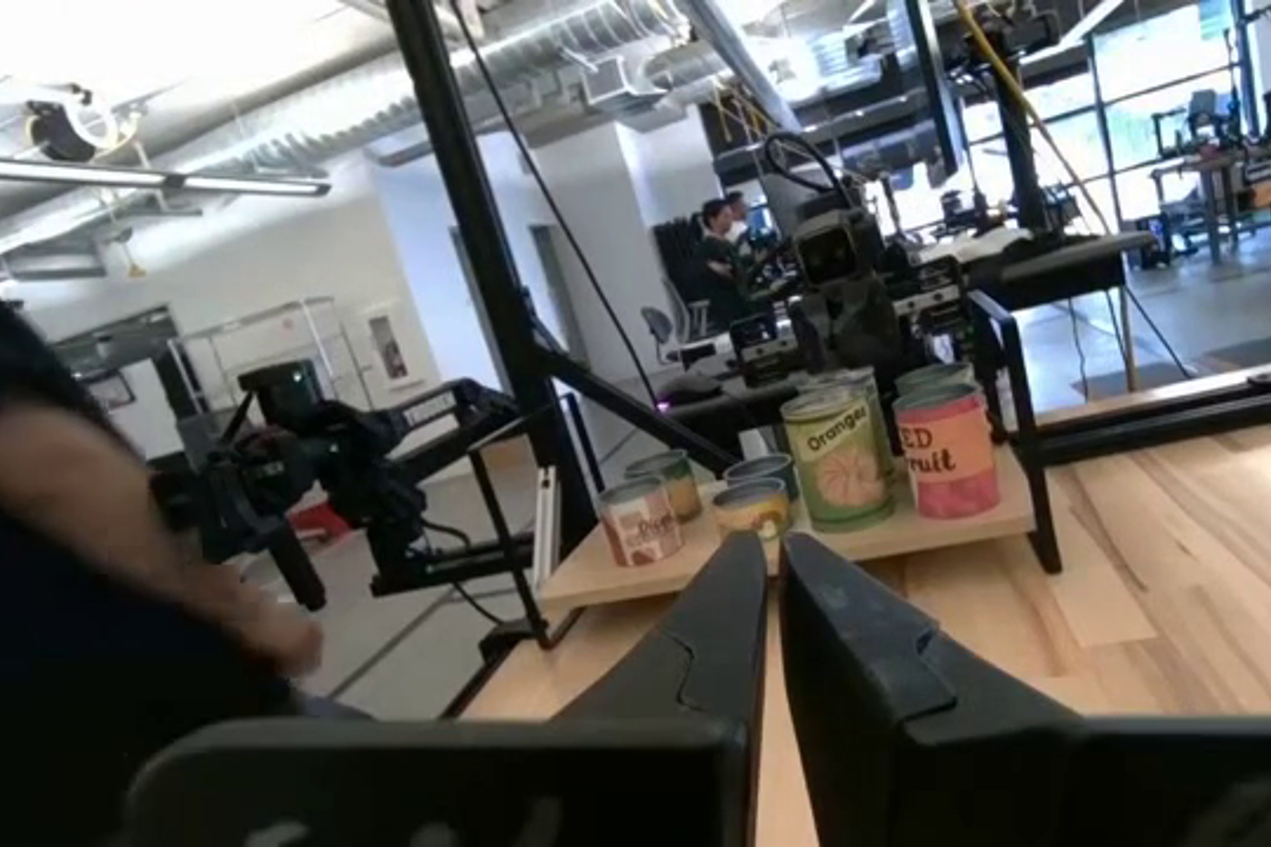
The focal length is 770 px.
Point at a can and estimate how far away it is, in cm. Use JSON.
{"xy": [937, 412], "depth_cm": 53.4}
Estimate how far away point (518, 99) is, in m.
5.309
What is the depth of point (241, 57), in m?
4.181
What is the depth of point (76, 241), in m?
5.045
